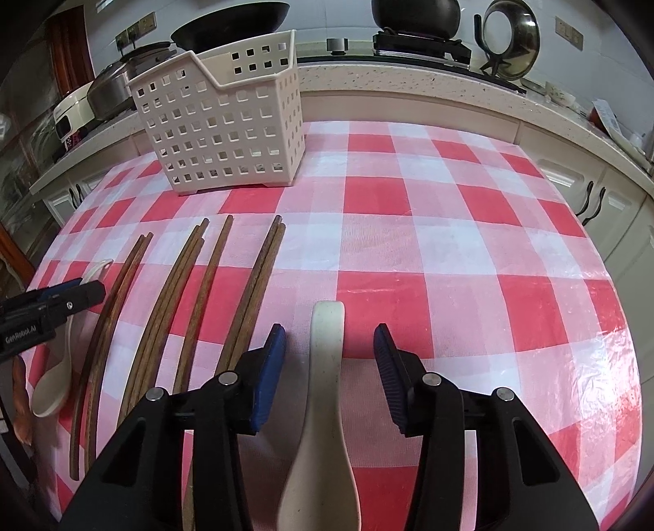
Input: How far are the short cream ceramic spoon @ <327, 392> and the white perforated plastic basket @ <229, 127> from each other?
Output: It comes to 20.7 centimetres.
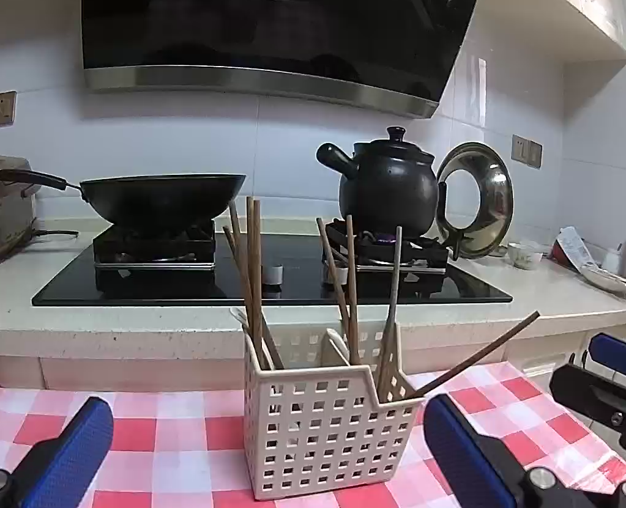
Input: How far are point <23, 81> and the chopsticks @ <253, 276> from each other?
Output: It comes to 96.6 centimetres.
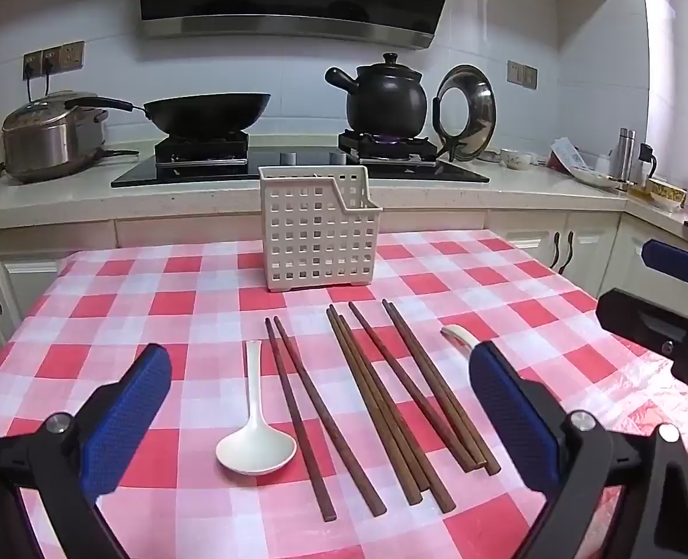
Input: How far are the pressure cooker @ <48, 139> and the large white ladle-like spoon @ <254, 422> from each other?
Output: It comes to 81.0 centimetres.
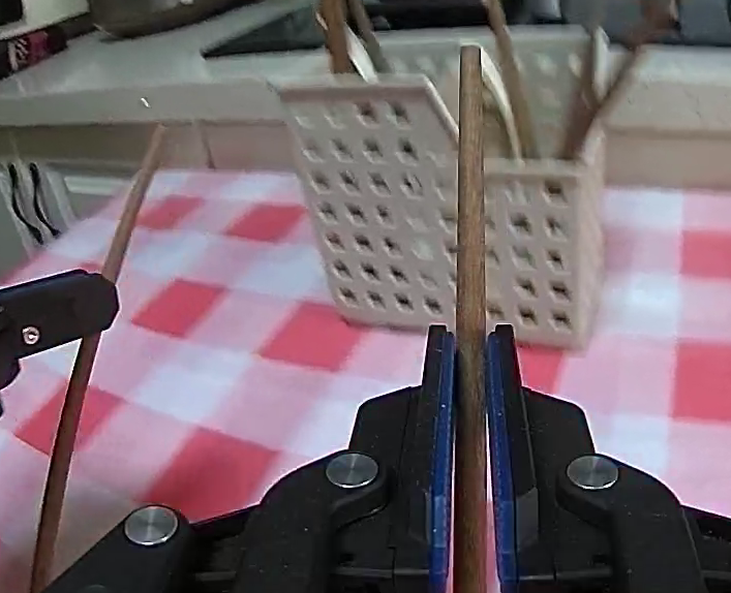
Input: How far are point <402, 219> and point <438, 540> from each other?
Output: It comes to 24.2 centimetres.
